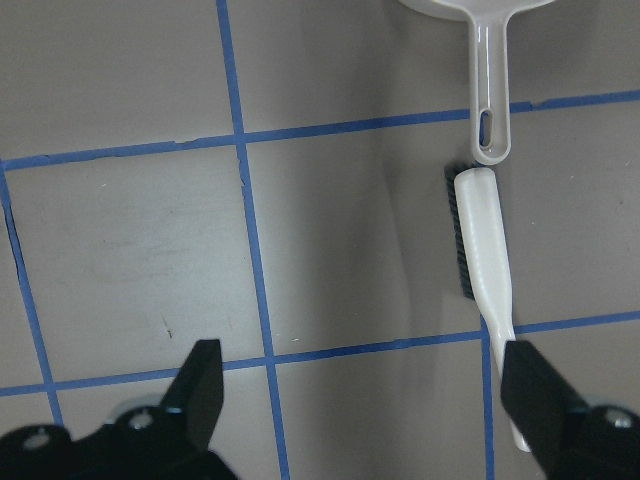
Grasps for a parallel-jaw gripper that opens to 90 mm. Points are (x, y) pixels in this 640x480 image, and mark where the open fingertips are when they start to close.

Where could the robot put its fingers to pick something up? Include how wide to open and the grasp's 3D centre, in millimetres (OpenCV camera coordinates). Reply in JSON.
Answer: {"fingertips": [[448, 261], [509, 250]], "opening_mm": 63, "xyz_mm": [151, 18, 468]}

